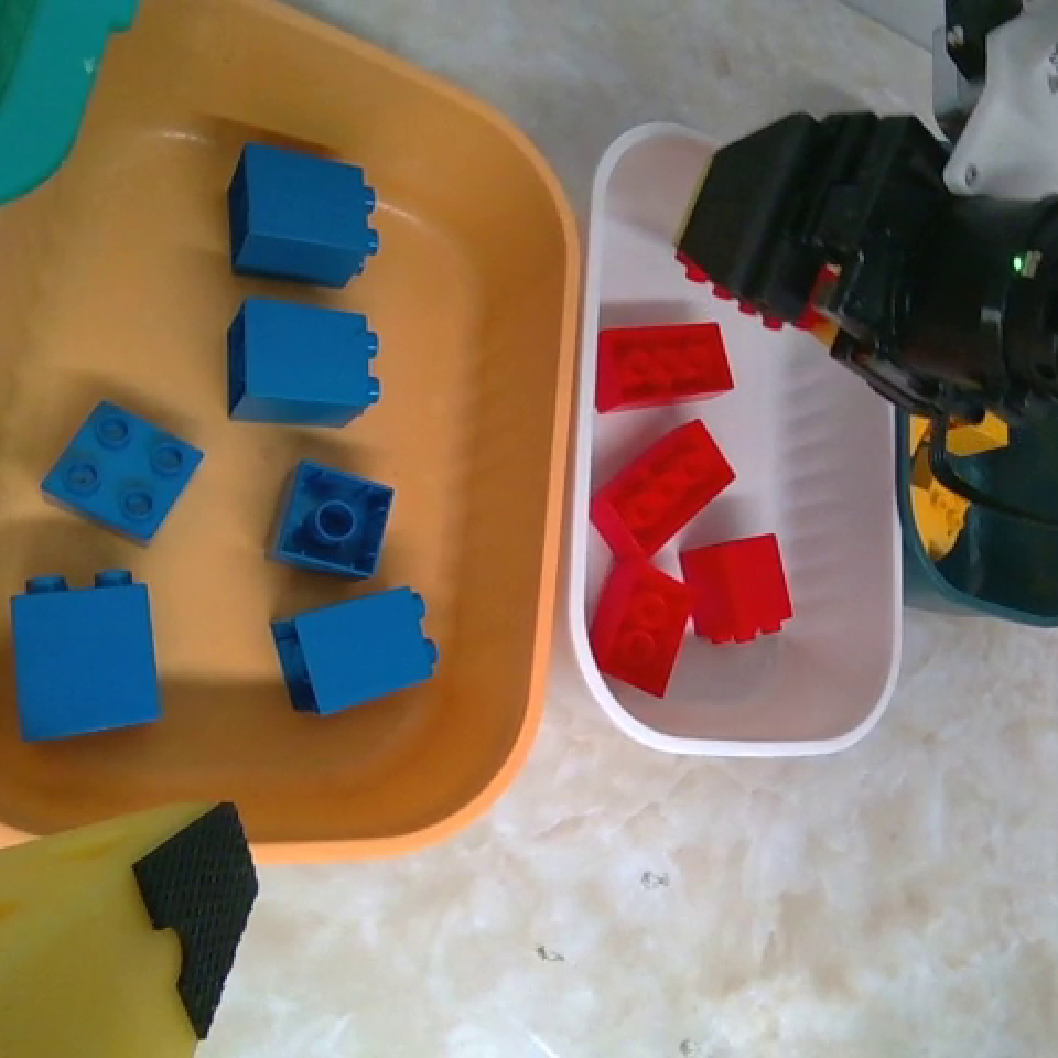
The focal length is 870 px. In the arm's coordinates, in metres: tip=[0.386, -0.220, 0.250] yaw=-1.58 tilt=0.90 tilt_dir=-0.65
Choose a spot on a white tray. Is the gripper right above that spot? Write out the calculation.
White tray: at (834, 664)
Going straight down, the gripper lands at: (226, 772)
Gap right in the image ≈ 0.237 m
Gap up in the image ≈ 0.044 m
Image right, in the arm's axes = (cos(yaw), sin(yaw)) = (cos(-1.58), sin(-1.58)) = (-0.009, -1.000)
Image up, in the arm's axes = (-sin(yaw), cos(yaw)) = (1.000, -0.009)
Move = gap right · image right + gap up · image up = 0.237 · (-0.009, -1.000) + 0.044 · (1.000, -0.009) = (0.042, -0.237) m
Target = tip + move = (0.386, -0.220) + (0.042, -0.237) = (0.428, -0.457) m
Distance to move = √(0.042² + (-0.237)²) = 0.241 m
Lined up (within 0.02 m)? 0.241 ≥ 0.02, so no
